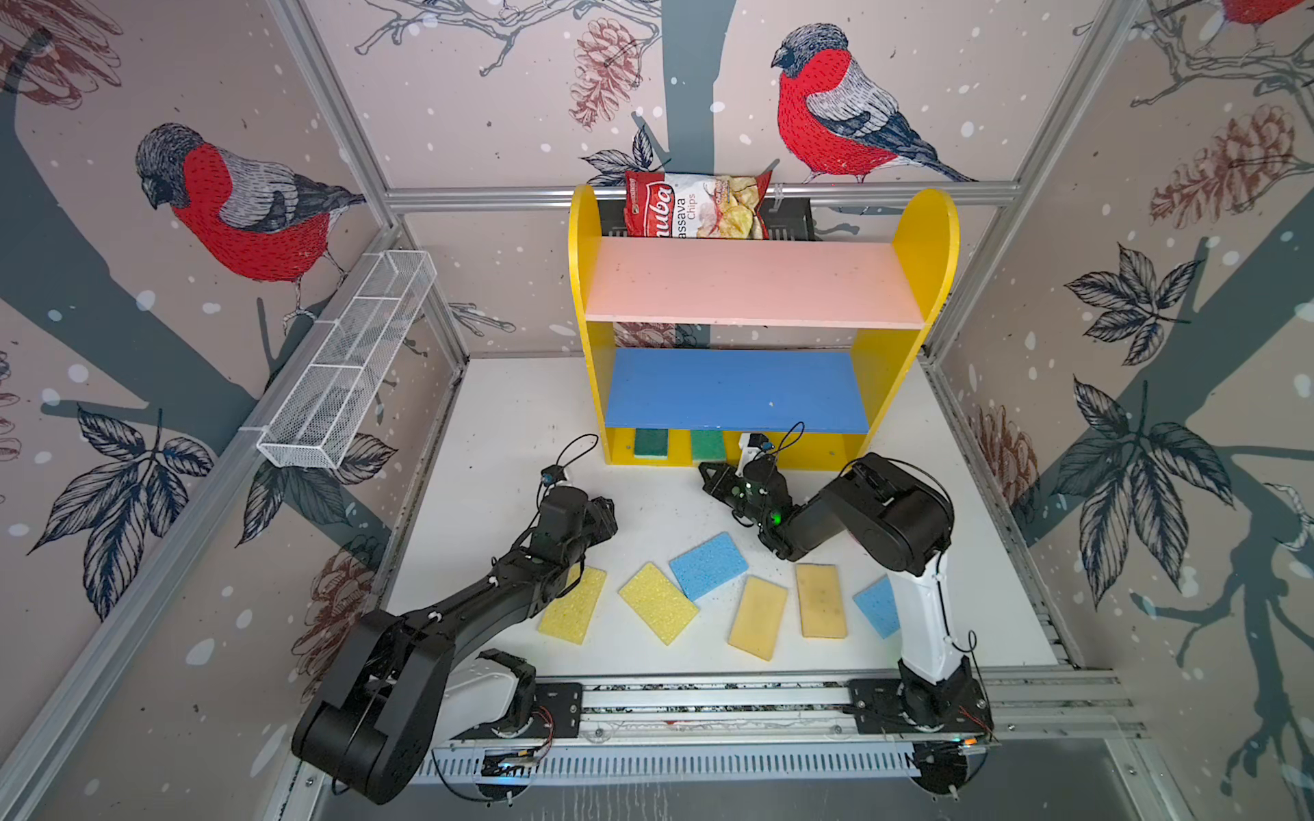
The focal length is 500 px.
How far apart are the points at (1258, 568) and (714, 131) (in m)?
0.954
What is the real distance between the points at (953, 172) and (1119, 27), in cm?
27.3
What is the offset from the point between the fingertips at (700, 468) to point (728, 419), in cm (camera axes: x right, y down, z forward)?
4.7, -10.2, -8.7
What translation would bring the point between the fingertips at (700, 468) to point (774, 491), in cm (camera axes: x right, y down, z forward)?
10.5, 0.6, -21.2
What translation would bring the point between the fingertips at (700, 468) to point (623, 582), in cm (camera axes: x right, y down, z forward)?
-14.2, 18.3, -12.6
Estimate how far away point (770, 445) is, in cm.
92.5
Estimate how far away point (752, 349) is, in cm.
126.4
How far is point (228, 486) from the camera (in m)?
0.588
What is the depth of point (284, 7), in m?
0.706
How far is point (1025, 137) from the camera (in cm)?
88.5
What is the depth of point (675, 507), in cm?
96.7
